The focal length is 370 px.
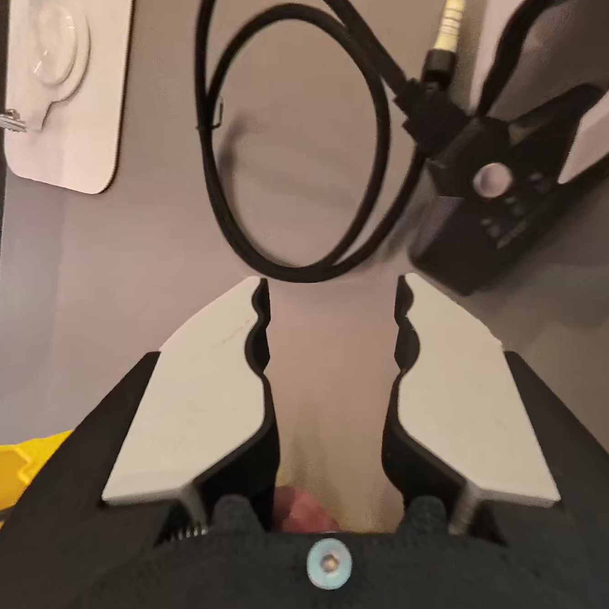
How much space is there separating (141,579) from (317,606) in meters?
0.023

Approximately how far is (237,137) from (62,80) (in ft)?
0.627

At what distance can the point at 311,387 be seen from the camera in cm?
24.7

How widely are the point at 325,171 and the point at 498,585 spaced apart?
22.2 cm

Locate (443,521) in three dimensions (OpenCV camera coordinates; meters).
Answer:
(0.022, 0.034, 0.055)

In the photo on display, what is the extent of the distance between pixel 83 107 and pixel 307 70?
8.57 inches

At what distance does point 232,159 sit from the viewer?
26.6 centimetres

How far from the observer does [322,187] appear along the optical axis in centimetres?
23.3

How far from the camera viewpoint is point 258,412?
0.248 ft

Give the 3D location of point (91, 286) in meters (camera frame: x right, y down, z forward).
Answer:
(-0.192, -0.016, 0.355)

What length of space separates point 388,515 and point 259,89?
0.289 meters

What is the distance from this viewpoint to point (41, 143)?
368 millimetres

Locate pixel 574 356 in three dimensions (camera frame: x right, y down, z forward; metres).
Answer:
(0.135, 0.026, 0.171)

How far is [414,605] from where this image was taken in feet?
0.143

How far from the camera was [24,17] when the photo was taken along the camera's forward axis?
0.362 meters

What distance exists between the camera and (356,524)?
0.778ft

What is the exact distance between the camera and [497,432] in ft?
0.221
